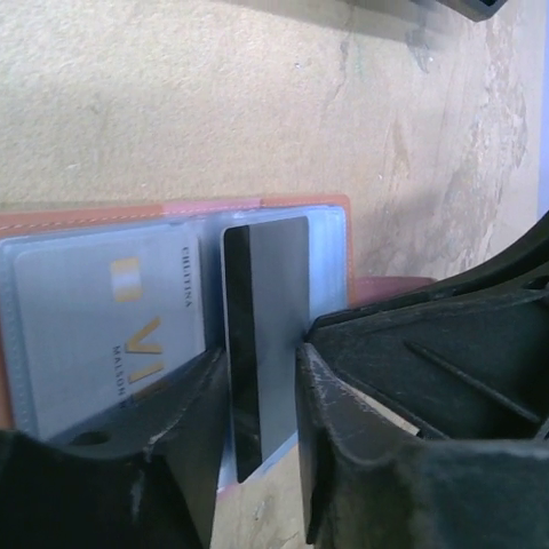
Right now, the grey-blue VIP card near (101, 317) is 56mm from the gripper tips.
